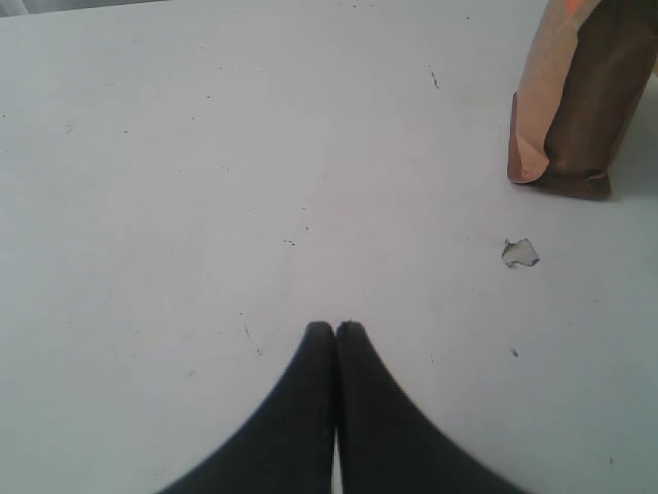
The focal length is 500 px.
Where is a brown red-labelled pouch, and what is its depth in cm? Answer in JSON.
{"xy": [590, 62], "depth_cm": 27.6}
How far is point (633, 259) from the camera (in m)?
0.288
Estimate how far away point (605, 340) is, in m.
0.252
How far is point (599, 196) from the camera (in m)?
0.324
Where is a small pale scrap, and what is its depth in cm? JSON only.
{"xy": [519, 252], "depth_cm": 29.8}
